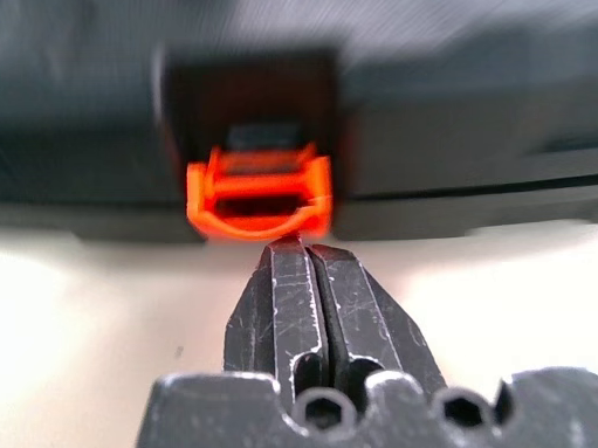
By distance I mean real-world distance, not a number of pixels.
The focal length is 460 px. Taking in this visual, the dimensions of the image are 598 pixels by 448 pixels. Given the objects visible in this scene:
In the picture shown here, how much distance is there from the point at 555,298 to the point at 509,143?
5.2 cm

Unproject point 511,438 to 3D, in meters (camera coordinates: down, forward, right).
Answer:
(0.021, 0.046, 0.021)

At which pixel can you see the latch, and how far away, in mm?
(258, 197), 92 mm

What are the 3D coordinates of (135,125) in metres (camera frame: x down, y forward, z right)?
(-0.019, 0.088, -0.031)

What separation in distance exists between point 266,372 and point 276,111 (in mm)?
53

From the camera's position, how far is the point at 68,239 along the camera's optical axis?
0.139 meters

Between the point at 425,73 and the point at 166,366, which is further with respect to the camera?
the point at 166,366

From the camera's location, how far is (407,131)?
0.089 m

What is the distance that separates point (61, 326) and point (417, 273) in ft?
0.325

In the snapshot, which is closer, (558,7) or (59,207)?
(558,7)

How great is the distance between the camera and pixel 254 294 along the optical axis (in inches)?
3.02

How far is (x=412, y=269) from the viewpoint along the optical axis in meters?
0.127

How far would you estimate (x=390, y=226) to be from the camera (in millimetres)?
118

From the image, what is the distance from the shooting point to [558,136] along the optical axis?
9.3 cm

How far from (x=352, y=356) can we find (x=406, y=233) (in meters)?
0.068

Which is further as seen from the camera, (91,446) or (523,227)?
(523,227)

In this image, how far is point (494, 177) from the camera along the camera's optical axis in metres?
0.101

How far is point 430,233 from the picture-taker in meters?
0.126
